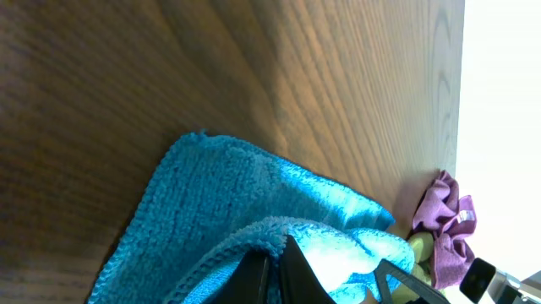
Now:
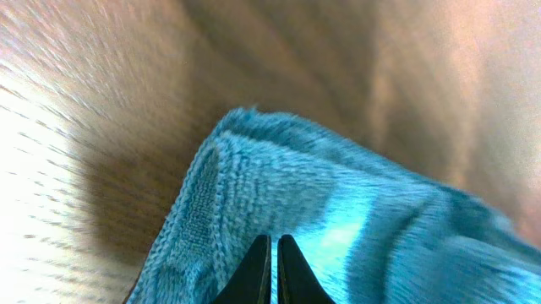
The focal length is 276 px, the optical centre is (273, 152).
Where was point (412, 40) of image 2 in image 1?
[330, 63]
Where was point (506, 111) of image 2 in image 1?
[384, 120]
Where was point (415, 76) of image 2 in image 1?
[330, 91]
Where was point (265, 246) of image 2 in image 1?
on the gripper
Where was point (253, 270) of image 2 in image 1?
on the gripper
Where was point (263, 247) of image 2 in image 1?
on the gripper
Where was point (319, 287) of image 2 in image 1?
on the gripper
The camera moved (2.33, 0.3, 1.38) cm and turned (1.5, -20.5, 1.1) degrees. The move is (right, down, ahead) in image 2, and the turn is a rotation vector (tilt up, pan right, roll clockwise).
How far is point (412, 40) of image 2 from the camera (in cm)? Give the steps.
Match in image 1: (330, 63)
Lens distortion: small
With the camera's turn undone = (330, 63) rotated by (-1.5, 20.5, -1.1) degrees = (443, 56)
Parallax in x = 443 - 412 = 31 px
Pixels from centre = 443 - 273 = 170 px
Depth = (focal length * move right - pixels from centre * move ahead) / parallax = (276 * 2.33 - 170 * 1.38) / 31 = (643.08 - 234.6) / 31 = 408.48 / 31 = 13.2 cm
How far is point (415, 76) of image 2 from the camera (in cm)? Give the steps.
Match in image 1: (330, 91)
Lens distortion: small
With the camera's turn undone = (330, 91) rotated by (-1.5, 20.5, -1.1) degrees = (444, 87)
Parallax in x = 444 - 415 = 29 px
Pixels from centre = 444 - 273 = 171 px
Depth = (focal length * move right - pixels from centre * move ahead) / parallax = (276 * 2.33 - 171 * 1.38) / 29 = (643.08 - 235.98) / 29 = 407.1 / 29 = 14.0 cm
